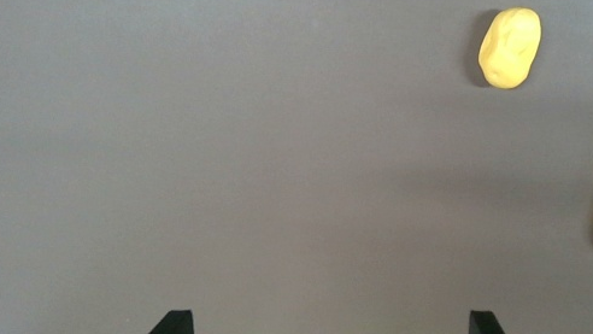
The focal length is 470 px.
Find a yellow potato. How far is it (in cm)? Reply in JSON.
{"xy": [511, 40], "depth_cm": 52.3}
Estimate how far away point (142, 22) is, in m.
0.569
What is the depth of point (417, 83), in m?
0.586
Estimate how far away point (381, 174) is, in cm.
61.9
